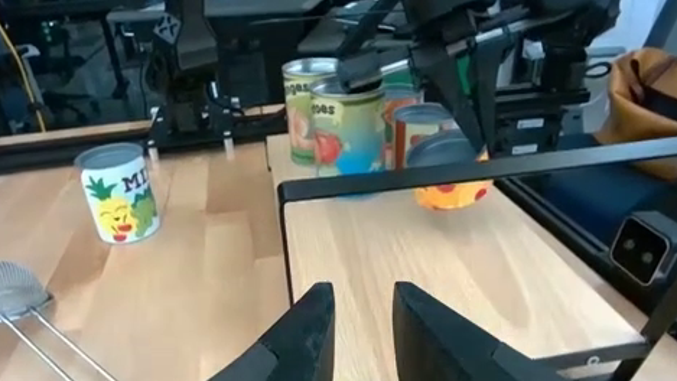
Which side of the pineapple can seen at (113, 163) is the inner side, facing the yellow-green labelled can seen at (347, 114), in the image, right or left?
right
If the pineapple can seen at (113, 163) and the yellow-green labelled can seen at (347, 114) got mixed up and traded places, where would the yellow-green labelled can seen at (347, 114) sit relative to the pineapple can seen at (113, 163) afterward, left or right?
left
